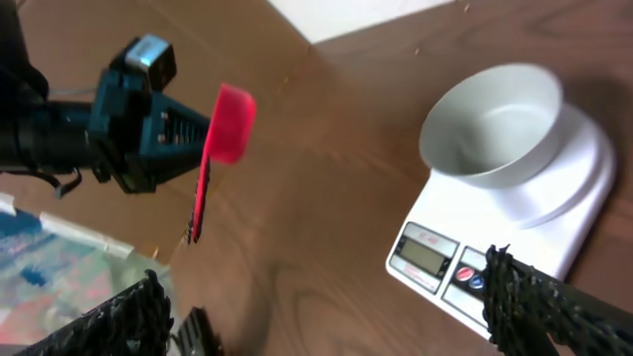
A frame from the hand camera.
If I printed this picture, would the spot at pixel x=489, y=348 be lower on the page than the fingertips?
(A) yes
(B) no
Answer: A
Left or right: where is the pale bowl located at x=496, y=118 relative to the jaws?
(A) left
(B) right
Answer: B
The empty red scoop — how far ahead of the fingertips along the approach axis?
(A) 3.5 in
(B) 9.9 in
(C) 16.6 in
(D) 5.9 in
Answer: D
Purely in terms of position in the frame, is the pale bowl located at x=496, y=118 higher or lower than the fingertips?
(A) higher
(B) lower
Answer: A
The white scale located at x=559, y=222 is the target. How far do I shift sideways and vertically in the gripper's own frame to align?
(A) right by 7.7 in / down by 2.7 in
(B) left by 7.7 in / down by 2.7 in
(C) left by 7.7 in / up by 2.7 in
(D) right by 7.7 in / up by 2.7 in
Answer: A
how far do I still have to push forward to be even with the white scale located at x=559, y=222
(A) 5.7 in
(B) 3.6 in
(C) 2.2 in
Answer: A
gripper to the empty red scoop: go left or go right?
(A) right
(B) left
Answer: B
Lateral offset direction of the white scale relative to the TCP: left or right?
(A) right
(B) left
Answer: A
